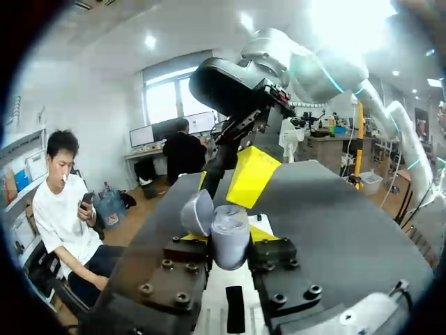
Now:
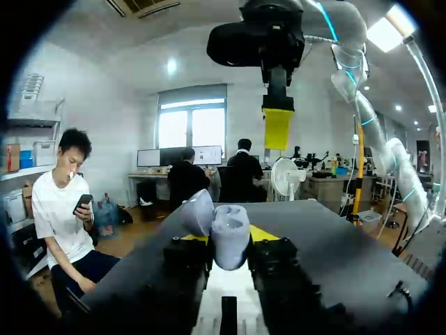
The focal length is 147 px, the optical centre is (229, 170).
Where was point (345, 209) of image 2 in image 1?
[346, 169]
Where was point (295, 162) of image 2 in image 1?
[292, 121]
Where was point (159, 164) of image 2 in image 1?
[153, 140]
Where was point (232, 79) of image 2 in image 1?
[217, 44]
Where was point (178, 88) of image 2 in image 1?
[161, 61]
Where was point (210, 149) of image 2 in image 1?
[202, 116]
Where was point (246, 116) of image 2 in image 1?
hidden
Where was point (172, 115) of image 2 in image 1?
[159, 89]
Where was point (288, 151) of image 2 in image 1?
hidden
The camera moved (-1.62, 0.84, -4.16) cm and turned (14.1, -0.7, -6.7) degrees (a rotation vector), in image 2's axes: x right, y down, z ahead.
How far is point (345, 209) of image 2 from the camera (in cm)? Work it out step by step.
Same point in image 1: (346, 169)
Lens distortion: too large to triangulate
Depth by eye ≈ 128.6 cm
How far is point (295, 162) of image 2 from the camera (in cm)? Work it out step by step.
Same point in image 1: (292, 121)
Lens distortion: too large to triangulate
Depth by eye ≈ 164.6 cm
